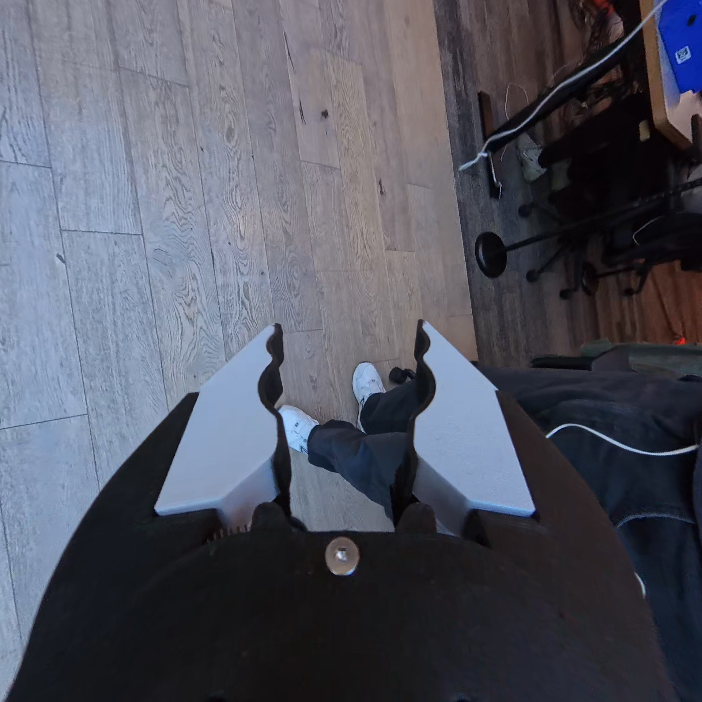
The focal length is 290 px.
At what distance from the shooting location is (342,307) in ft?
3.615

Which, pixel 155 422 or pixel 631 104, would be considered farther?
pixel 631 104

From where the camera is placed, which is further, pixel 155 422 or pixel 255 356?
pixel 155 422

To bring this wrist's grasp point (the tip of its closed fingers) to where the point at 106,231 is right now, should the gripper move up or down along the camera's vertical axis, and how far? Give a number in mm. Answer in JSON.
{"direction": "up", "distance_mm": 292}

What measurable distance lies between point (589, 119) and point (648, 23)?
476 millimetres

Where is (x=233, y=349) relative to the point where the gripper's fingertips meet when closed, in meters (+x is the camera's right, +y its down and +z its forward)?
(-0.358, 0.010, 0.747)

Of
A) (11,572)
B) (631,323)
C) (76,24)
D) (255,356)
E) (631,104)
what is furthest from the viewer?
(631,323)

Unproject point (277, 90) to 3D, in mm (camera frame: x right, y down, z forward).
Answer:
(-254, -897, 1016)

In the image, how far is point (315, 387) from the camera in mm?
1028

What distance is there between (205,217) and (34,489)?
31.37 inches

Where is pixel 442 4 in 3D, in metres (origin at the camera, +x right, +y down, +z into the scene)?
(0.466, -1.758, 1.493)

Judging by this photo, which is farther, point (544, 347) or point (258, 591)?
point (544, 347)

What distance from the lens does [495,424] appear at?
0.260ft

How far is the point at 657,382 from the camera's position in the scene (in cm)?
32.1

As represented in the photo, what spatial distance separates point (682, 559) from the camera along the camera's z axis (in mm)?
224

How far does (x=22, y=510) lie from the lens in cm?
65.8

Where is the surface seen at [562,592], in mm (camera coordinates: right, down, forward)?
(35, 40, 49)

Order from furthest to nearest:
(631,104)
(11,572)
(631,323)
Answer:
(631,323) > (631,104) > (11,572)

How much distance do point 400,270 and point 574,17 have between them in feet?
9.760

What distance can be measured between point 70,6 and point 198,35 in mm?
301

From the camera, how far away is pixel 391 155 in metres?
1.264

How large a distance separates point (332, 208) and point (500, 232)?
1.064 m

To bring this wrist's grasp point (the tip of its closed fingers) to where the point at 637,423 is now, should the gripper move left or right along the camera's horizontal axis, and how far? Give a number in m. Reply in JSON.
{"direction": "right", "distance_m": 0.278}

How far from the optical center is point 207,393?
0.298ft

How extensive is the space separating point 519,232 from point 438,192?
0.678 metres

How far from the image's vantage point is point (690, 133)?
1144 millimetres

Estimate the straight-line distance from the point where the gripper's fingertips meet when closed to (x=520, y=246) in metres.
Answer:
1.630
